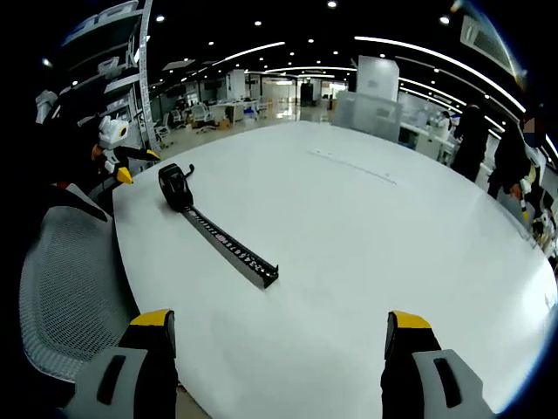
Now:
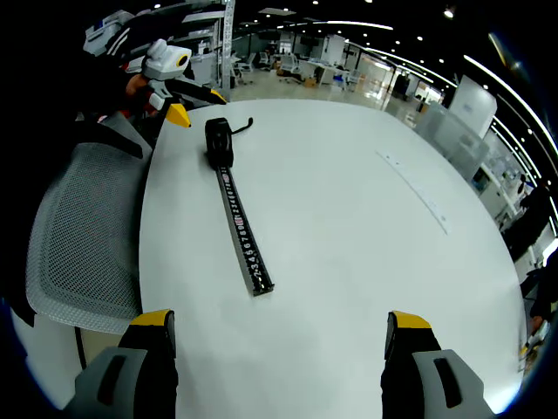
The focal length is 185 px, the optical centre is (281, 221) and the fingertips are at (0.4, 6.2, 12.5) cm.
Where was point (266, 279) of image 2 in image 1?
[268, 267]
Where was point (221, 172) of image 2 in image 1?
[187, 210]
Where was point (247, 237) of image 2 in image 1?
[234, 246]
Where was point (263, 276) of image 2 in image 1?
[265, 266]
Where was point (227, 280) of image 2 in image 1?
[232, 287]
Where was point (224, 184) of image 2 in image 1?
[193, 218]
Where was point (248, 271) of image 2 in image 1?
[250, 270]
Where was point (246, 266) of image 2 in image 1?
[246, 266]
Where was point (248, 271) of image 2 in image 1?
[250, 269]
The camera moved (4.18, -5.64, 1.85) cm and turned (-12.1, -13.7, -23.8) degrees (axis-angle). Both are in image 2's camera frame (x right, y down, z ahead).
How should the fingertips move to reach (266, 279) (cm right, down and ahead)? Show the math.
In image 1: (268, 267)
Lens distortion: small
With the camera's turn undone = (268, 267) rotated by (12.1, 13.7, 23.8) degrees = (302, 228)
Parallax in y = 228 - 279 = -51 px
Pixels from centre = 228 - 221 = 7 px
Depth = (focal length · move down - pixels from centre · move ahead) / parallax = (185 · (-5.64) - 7 · 1.85) / (-51) = (-1043.4 - 12.95) / (-51) = -1056.35 / (-51) = 20.7 cm
Right of the camera ≈ -1.7 cm
Down from the camera ≈ 6.7 cm
From the fingertips = (right, down, depth) - fingertips = (-1.7, 6.7, 20.7) - (0.4, 6.2, 12.5) = (-2.1, 0.5, 8.2) cm
Between the fingers? no
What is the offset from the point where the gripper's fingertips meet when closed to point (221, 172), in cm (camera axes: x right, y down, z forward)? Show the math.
In image 1: (187, 210)
Lens distortion: too large to triangulate
Estimated depth ≈ 31.4 cm
Right of the camera ≈ -10.7 cm
Down from the camera ≈ -8.9 cm
From the fingertips = (right, down, depth) - fingertips = (-10.7, -8.9, 31.4) - (0.4, 6.2, 12.5) = (-11.1, -15.1, 18.9) cm
Between the fingers? no
